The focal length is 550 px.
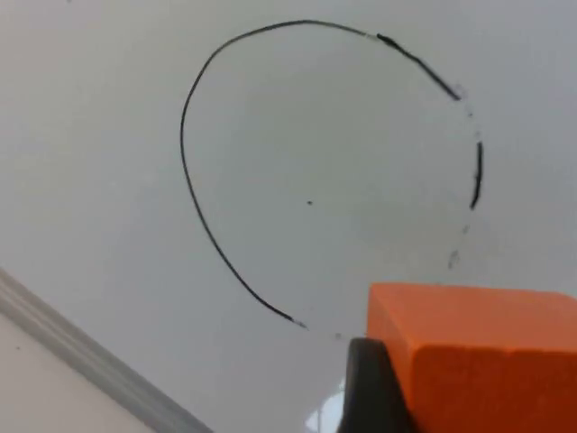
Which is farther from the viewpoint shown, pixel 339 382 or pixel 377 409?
pixel 339 382

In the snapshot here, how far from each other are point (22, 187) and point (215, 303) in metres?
0.105

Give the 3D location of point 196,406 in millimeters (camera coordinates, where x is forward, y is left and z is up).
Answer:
(253, 41, -80)

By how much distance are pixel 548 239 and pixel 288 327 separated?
0.391 ft

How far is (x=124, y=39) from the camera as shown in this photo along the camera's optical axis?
25.4 centimetres

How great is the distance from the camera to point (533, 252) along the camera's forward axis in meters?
0.240

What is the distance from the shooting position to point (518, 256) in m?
0.240

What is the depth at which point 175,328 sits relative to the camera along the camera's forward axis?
0.253 meters

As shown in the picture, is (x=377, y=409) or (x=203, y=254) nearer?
(x=377, y=409)

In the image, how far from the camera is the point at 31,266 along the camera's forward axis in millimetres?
258

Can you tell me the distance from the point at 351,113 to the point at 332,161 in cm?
2.3

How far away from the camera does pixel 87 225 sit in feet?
0.838

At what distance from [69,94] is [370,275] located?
0.528ft

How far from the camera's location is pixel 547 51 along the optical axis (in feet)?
0.792

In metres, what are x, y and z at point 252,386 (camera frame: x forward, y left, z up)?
(0.250, 0.016, -0.070)

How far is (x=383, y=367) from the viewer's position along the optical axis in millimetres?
101

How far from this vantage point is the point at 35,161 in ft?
0.844

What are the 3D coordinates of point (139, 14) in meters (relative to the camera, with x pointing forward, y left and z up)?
(0.254, 0.068, 0.100)

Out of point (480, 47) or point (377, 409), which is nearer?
point (377, 409)

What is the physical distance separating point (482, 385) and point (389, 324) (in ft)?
0.073

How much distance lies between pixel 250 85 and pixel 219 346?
0.120 meters
